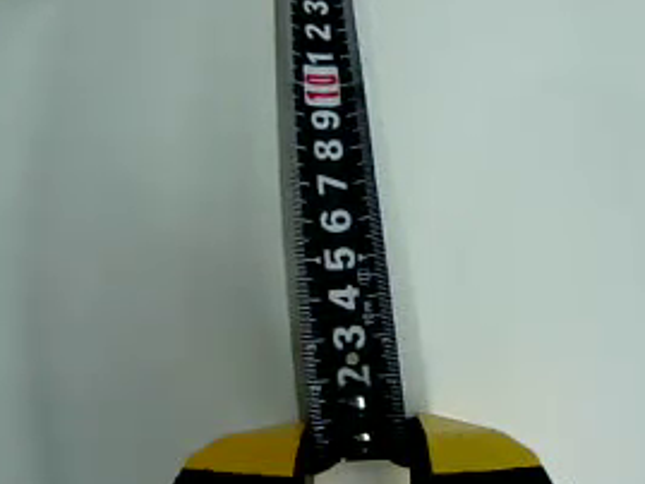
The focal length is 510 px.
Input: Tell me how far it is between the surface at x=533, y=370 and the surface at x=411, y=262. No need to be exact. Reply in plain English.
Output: Straight-line distance, the surface at x=533, y=370 to the surface at x=411, y=262: 0.05 metres.
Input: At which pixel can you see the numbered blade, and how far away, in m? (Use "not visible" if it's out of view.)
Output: x=329, y=125, 0.13 metres
